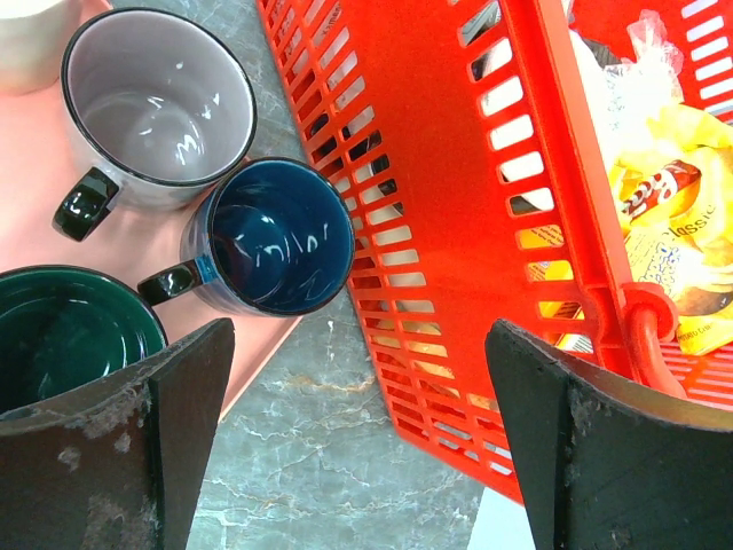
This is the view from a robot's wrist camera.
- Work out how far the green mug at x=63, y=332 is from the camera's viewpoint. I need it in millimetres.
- ~246 mm
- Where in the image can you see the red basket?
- x=435, y=206
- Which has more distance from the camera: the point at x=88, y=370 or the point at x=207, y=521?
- the point at x=207, y=521
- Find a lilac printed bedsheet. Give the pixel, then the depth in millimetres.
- I can't tell, because I don't see any lilac printed bedsheet.
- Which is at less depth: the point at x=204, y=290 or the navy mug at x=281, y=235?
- the point at x=204, y=290
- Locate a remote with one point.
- This image doesn't seem to have a remote in it.
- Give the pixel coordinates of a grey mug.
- x=160, y=103
